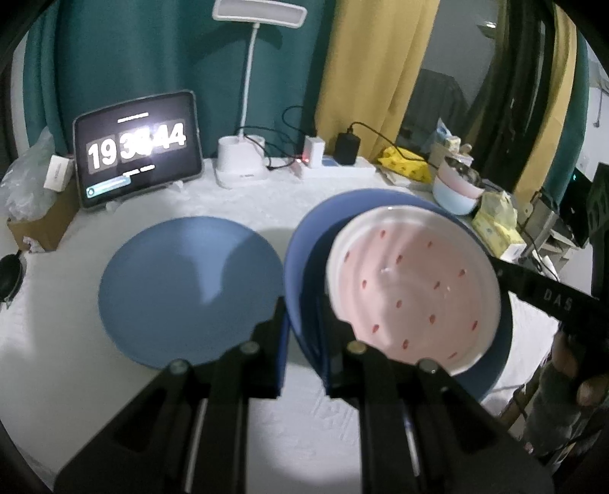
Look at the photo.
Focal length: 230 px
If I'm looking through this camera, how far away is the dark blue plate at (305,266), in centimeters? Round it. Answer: 13 cm
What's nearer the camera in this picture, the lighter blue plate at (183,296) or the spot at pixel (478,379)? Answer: The spot at pixel (478,379)
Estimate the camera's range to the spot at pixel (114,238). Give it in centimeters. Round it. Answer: 26 cm
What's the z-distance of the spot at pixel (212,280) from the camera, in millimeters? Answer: 236 mm
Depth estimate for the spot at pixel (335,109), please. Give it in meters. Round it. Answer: 0.43 m
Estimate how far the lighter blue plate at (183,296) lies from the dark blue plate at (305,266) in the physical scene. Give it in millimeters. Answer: 154 mm
